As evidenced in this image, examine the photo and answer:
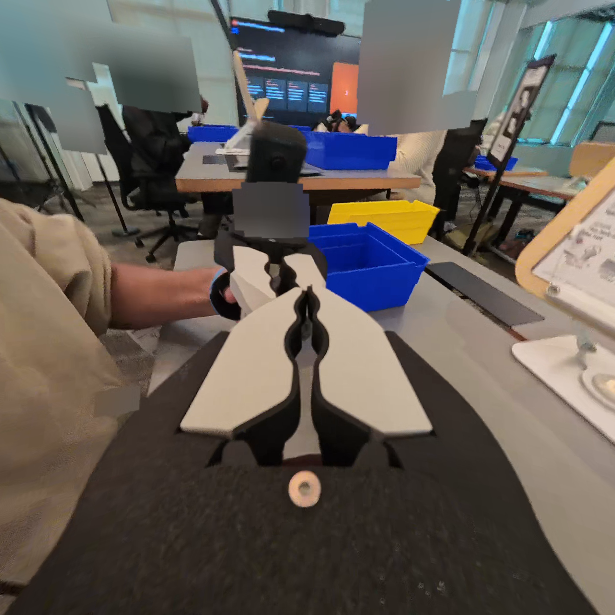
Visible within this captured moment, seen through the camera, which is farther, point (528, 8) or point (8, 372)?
point (528, 8)

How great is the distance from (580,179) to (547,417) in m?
2.564

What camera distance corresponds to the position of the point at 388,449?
60 mm

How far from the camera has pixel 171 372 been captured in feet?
1.194

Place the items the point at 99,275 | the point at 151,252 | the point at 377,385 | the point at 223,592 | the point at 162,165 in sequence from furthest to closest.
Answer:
the point at 151,252 > the point at 162,165 > the point at 99,275 > the point at 377,385 > the point at 223,592

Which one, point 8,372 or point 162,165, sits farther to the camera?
point 162,165

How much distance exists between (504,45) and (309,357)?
6845 mm

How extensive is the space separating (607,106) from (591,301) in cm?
803.6

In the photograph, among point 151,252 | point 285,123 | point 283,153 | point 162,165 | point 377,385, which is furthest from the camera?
point 285,123

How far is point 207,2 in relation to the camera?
337.1cm

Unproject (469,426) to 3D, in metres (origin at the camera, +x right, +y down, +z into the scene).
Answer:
(0.040, 0.029, 0.064)

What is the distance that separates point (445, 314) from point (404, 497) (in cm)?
52.1

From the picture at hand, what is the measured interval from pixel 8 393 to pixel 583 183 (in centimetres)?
300.9

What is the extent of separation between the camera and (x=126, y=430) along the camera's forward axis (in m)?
0.063

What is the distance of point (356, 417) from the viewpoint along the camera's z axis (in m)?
0.066

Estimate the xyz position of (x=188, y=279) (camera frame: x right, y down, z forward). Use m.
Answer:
(-0.170, -0.039, 0.373)

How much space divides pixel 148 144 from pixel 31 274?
188.9cm

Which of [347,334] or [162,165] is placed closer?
[347,334]

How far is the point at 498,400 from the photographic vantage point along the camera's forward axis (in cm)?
34.8

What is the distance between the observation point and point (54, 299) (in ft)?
0.923

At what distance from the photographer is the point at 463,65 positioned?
178.09 inches

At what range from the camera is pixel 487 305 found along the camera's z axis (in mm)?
534

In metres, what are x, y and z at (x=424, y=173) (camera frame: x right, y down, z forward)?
(0.552, -0.631, 1.231)
